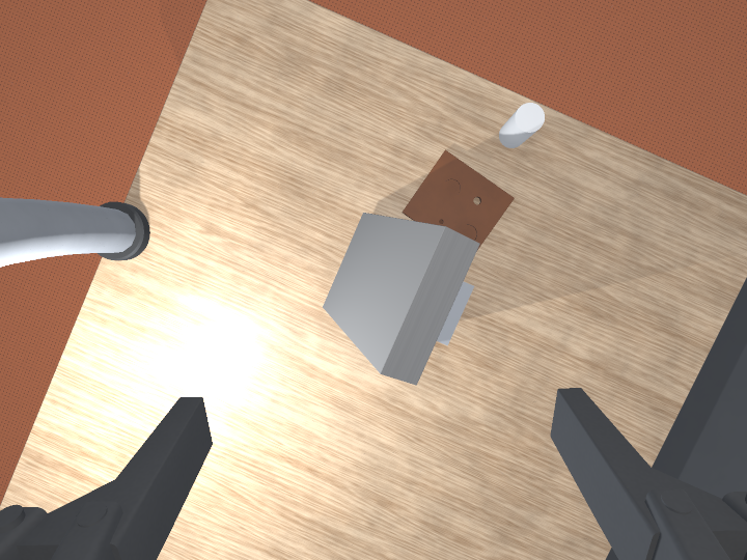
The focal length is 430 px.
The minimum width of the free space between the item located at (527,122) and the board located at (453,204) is 5.7 cm.
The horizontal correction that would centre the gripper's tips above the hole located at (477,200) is 19.2 cm.
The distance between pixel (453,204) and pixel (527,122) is 14.8 cm.
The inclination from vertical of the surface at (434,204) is 90°.
